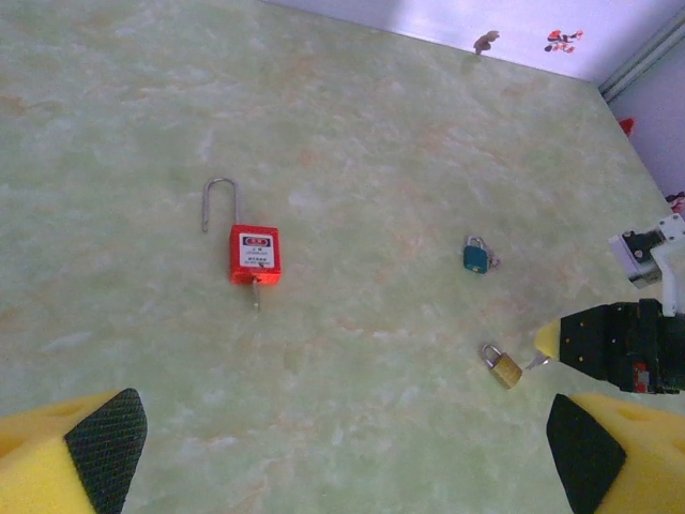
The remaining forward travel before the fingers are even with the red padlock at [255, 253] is 23 centimetres.
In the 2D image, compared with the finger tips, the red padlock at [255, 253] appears higher.
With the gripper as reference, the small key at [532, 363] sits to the right.
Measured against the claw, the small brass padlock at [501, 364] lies right.
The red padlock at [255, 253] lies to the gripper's left.
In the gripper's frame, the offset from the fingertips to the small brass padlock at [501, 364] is 14 centimetres to the right, 20 centimetres down and 22 centimetres forward.
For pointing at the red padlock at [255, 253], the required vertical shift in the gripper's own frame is down.
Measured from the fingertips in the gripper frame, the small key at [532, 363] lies 18 centimetres to the right, 22 centimetres down and 24 centimetres forward.
